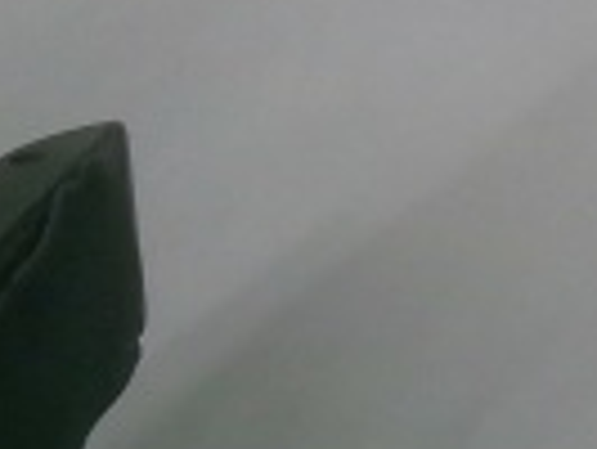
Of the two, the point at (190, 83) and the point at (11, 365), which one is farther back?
point at (190, 83)

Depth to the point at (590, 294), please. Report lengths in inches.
5.6

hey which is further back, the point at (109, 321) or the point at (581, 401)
point at (581, 401)

